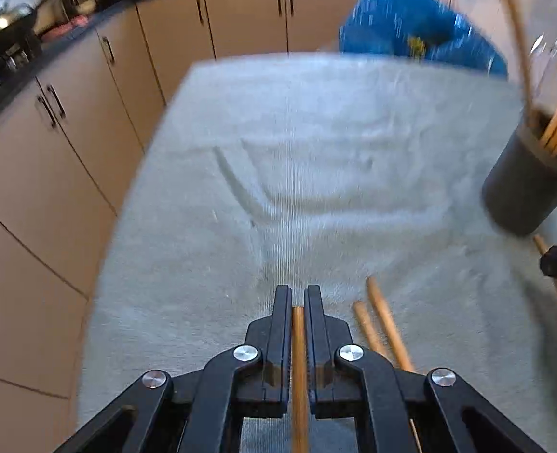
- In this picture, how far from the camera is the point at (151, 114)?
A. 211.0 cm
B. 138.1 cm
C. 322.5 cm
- B
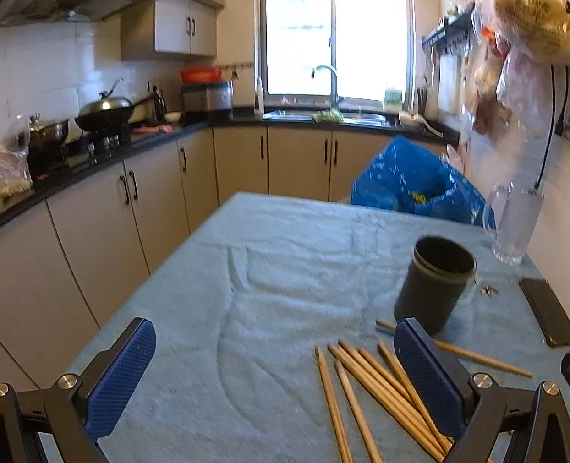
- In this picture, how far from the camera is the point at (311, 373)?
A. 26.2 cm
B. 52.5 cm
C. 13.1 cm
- A
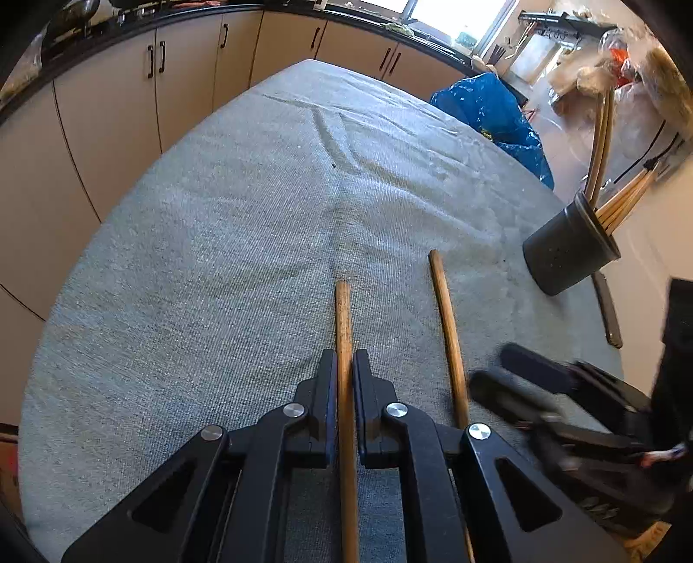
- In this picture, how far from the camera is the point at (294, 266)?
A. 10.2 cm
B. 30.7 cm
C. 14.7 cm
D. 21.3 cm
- C
